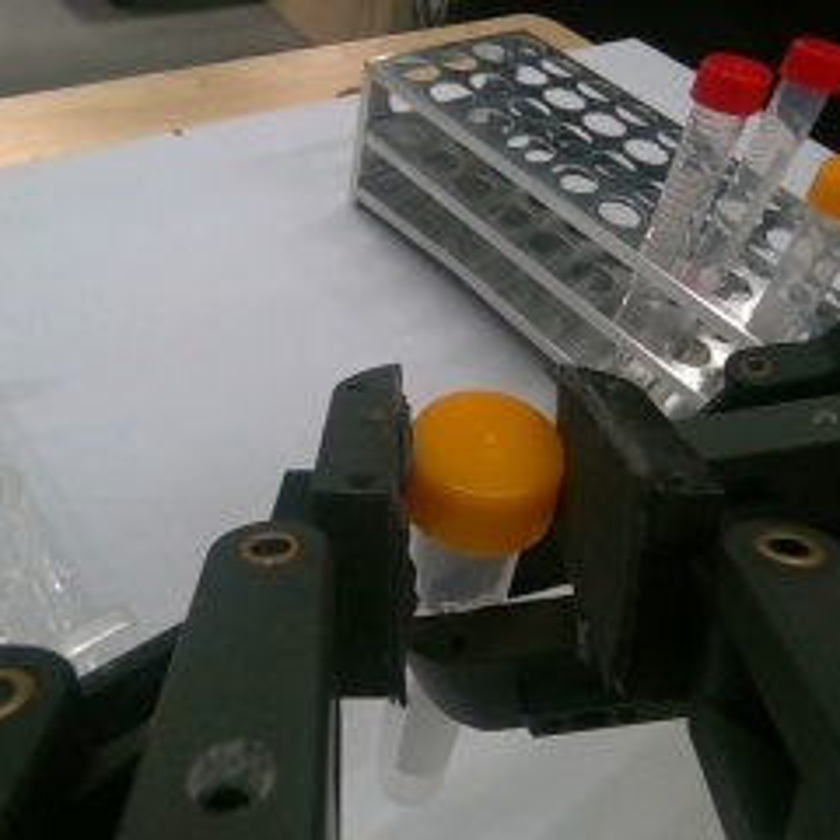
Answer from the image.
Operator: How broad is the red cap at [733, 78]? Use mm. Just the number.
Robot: 20
